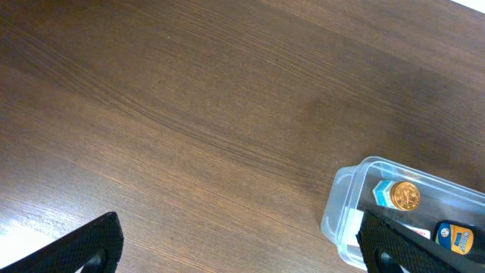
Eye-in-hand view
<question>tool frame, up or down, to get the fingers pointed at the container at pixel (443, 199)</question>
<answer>down</answer>
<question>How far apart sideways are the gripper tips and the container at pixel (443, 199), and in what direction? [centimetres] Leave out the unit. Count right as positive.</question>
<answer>+33</answer>
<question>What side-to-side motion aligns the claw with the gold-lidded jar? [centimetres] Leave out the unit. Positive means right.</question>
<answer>+23</answer>
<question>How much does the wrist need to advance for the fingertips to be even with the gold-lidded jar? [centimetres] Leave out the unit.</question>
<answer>20</answer>
